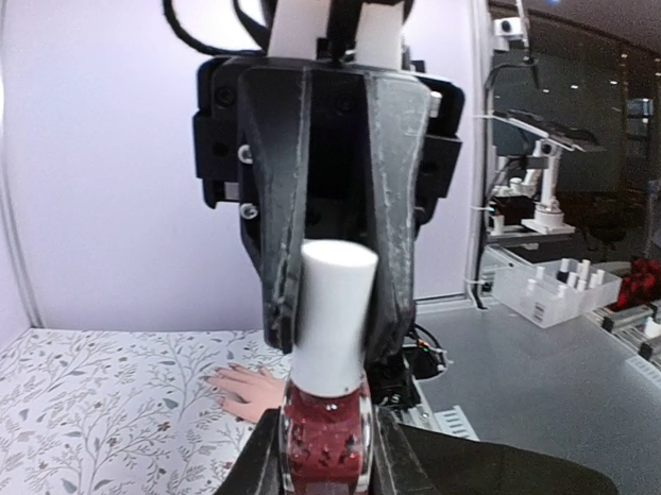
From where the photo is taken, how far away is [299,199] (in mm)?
73

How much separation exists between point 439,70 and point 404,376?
0.544 m

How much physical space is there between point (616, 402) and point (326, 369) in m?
0.549

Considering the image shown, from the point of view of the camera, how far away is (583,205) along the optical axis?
10.581 ft

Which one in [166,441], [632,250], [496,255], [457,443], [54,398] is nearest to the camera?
[457,443]

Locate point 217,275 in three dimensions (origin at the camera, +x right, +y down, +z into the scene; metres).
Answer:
(-0.220, 0.055, 0.683)

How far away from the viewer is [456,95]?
0.409 ft

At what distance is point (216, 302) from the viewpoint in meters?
0.698

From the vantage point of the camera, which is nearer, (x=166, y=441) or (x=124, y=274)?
(x=166, y=441)

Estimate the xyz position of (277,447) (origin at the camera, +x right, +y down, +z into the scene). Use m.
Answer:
(-0.012, 0.045, 0.072)

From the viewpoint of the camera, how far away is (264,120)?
0.086m

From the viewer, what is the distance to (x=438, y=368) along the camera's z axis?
520 mm

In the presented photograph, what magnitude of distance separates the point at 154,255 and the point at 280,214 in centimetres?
67.8

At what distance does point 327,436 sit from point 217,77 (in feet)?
0.355

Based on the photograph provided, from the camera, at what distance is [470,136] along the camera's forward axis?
652 mm

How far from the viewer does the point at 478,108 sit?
24.62 inches

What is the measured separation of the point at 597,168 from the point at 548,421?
3.964 m

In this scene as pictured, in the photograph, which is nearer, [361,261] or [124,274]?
[361,261]

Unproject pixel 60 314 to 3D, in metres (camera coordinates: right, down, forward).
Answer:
(-0.630, 0.161, 0.674)

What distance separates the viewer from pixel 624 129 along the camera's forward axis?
3.000 meters

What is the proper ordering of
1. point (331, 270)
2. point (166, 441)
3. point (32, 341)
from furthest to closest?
point (32, 341) > point (166, 441) > point (331, 270)

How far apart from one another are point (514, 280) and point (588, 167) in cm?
354.6

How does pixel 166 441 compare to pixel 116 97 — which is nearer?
pixel 166 441
